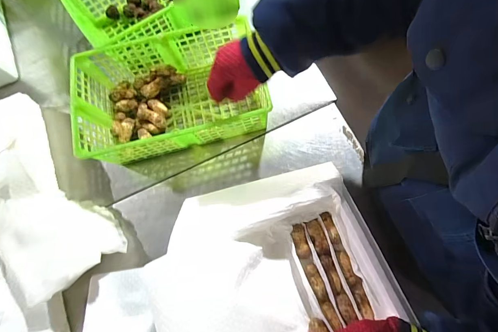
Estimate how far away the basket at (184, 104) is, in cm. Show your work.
Edge pixels: (71, 137), (268, 88)
Actual size ~ 39.9 cm
Size in the image = sqrt((268 - 71)**2 + (137 - 88)**2) = 203 px
Focal length ~ 280 px
Distance = focal length * actual size / size in the image = 280 * 39.9 / 203 = 55.0 cm
